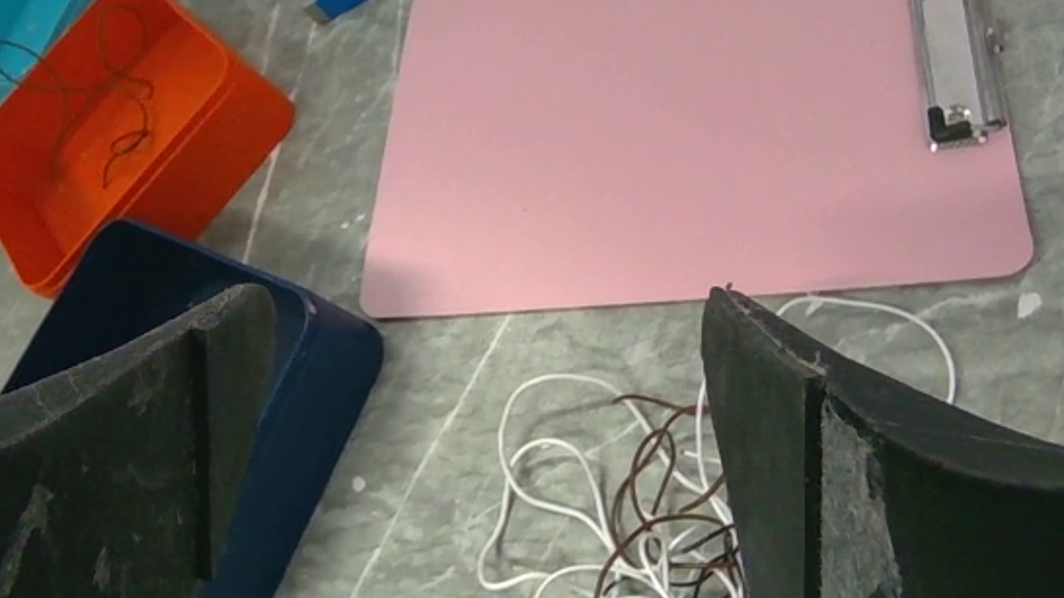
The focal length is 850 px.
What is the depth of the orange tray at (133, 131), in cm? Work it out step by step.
Real size ~ 20.5 cm
Edges: (14, 265), (216, 37)
Size in the image = sqrt((216 - 14)**2 + (265 - 37)**2) = 305 px
Depth = focal length * real size / size in the image = 850 * 20.5 / 305 = 57.1 cm
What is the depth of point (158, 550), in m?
0.101
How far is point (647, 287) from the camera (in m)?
0.385
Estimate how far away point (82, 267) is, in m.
0.477
